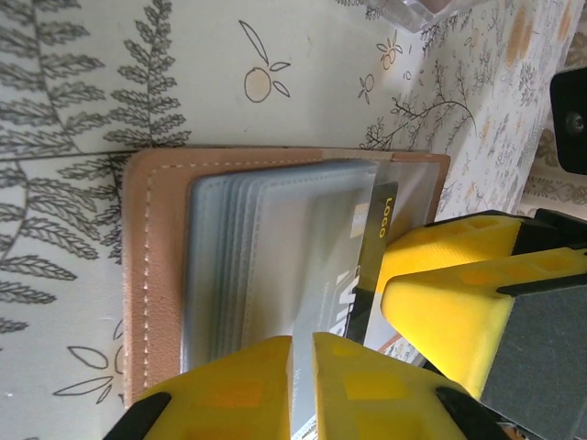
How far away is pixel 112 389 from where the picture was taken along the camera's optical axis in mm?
77

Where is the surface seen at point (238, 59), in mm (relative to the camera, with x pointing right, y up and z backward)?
(-13, 35, -77)

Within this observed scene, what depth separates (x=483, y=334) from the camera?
10.1cm

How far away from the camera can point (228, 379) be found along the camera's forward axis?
2.73 inches

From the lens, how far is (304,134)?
0.102m

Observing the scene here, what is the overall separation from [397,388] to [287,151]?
0.060m

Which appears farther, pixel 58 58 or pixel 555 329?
pixel 555 329

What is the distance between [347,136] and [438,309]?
63mm

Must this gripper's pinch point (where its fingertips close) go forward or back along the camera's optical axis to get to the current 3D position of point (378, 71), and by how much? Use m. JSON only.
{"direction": "forward", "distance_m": 0.029}

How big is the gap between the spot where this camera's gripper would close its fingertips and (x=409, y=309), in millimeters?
44

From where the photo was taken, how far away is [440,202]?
8.96 inches

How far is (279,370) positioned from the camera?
71mm

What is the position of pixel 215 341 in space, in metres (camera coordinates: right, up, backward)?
(-0.019, -0.029, -0.085)

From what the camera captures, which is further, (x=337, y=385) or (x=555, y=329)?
(x=555, y=329)

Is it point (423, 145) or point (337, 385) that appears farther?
point (423, 145)

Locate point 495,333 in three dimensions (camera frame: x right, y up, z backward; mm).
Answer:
(57, -32, -101)

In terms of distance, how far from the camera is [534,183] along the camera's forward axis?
594 mm

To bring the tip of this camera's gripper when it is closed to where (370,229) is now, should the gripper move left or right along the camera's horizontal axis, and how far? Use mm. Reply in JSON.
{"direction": "right", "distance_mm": 25}

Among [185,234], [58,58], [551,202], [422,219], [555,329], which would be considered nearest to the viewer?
[58,58]

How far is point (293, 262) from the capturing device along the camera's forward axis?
3.85 inches

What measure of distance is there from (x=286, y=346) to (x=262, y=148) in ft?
0.159

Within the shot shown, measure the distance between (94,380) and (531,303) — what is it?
11.0 centimetres

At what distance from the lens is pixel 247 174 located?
80mm

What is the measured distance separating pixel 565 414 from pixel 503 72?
0.235 metres

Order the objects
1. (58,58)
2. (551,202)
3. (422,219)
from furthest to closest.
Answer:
(551,202)
(422,219)
(58,58)

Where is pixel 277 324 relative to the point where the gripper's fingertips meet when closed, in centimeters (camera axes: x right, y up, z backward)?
(-0.7, 0.5, -0.7)

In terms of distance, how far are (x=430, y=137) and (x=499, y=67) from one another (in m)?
0.115
